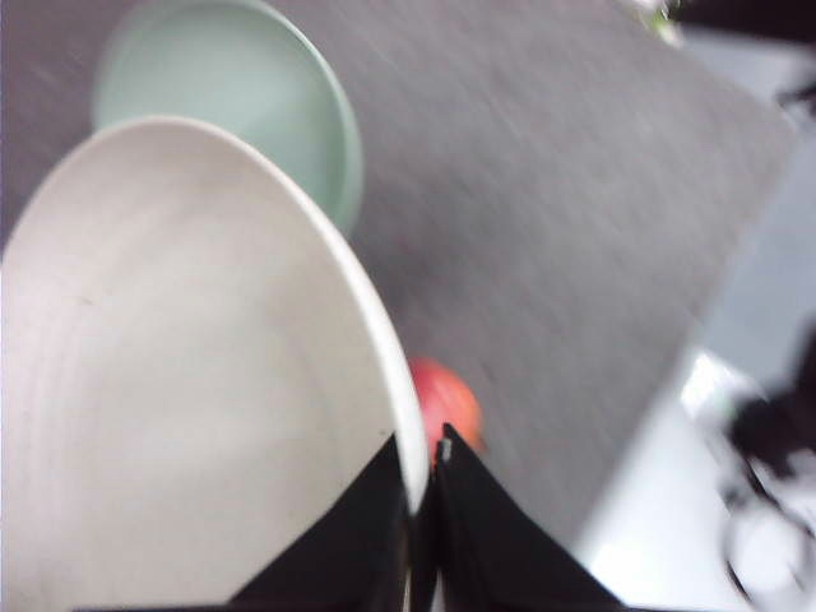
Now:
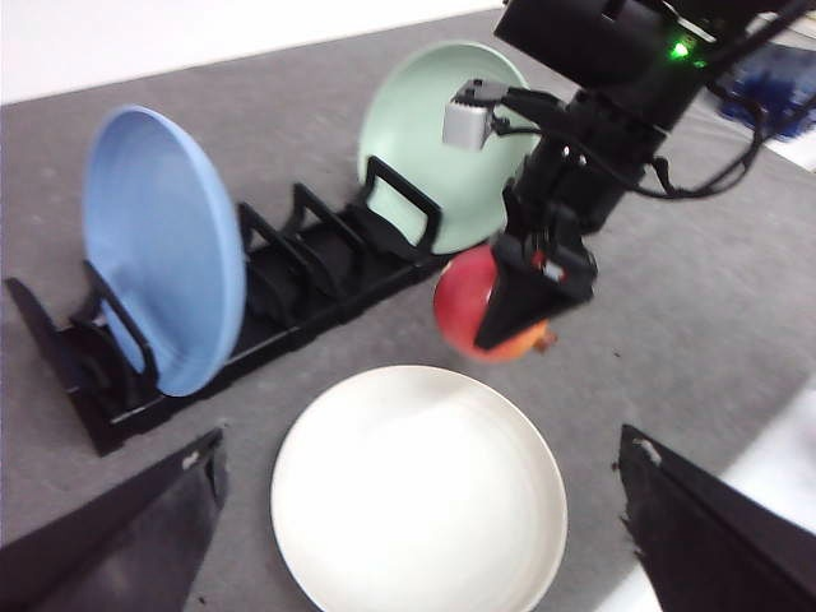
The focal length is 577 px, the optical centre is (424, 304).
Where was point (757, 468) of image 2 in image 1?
[650, 489]
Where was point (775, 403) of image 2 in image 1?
[661, 395]
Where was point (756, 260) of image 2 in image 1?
[629, 196]
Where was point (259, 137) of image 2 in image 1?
out of view
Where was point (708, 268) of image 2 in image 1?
[579, 221]
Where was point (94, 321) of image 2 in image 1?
out of view
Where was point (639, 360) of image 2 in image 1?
[517, 380]
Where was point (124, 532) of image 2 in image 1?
on the gripper
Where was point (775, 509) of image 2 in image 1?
[671, 537]
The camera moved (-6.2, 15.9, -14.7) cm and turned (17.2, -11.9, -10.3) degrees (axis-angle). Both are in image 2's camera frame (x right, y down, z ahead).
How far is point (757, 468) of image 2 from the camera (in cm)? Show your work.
Match in image 1: (650, 489)
Lens distortion: small
Without the rotation = (650, 489) rotated by (-17.2, 11.9, 10.3) degrees = (795, 813)
Parallax in y = 813 − 468 = 345 px
Pixels from centre = 813 − 304 = 509 px
Depth = (focal length × move down − pixels from centre × move ahead) ÷ parallax = (577 × 15.9 − 509 × (-14.7)) ÷ 345 = (9174.3 − (-7482.3)) ÷ 345 = 16656.6 ÷ 345 = 48.3 cm
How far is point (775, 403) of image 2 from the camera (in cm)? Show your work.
Match in image 1: (661, 395)
Lens distortion: small
Without the rotation = (661, 395) rotated by (-17.2, 11.9, 10.3) degrees = (814, 679)
Parallax in y = 679 − 403 = 276 px
Pixels from centre = 679 − 304 = 375 px
Depth = (focal length × move down − pixels from centre × move ahead) ÷ parallax = (577 × 15.9 − 375 × (-14.7)) ÷ 276 = (9174.3 − (-5512.5)) ÷ 276 = 14686.8 ÷ 276 = 53.2 cm
